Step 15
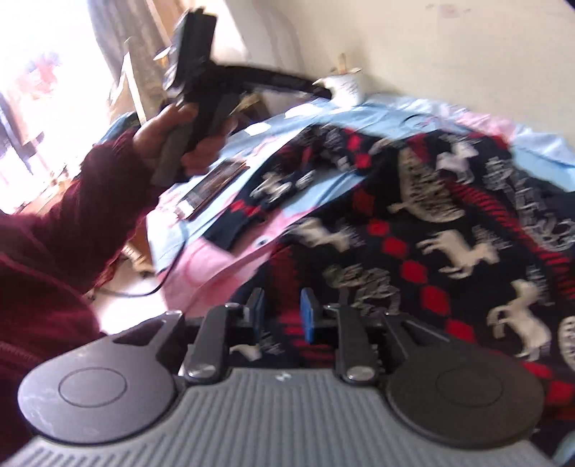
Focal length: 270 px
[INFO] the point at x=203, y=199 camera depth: 44.9 centimeters.
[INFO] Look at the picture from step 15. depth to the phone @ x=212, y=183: 47.9 centimeters.
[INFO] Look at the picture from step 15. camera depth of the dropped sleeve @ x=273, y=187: 36.9 centimeters.
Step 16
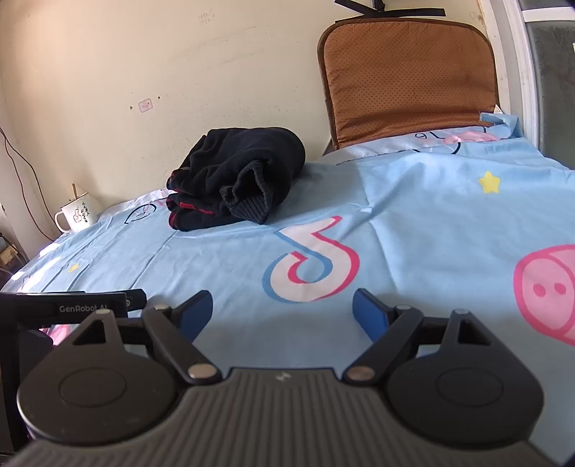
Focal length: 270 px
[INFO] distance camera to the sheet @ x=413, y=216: 19.9 centimeters.
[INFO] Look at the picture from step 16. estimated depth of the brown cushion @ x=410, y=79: 34.0 centimeters.
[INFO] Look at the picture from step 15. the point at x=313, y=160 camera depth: 37.3 centimeters.
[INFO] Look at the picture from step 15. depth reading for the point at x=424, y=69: 37.0 centimeters.
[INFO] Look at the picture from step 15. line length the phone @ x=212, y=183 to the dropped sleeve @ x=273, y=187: 16.5 centimeters.
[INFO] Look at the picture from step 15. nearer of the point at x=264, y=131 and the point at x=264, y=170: The point at x=264, y=170.
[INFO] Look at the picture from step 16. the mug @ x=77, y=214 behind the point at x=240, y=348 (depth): 34.3 centimeters.
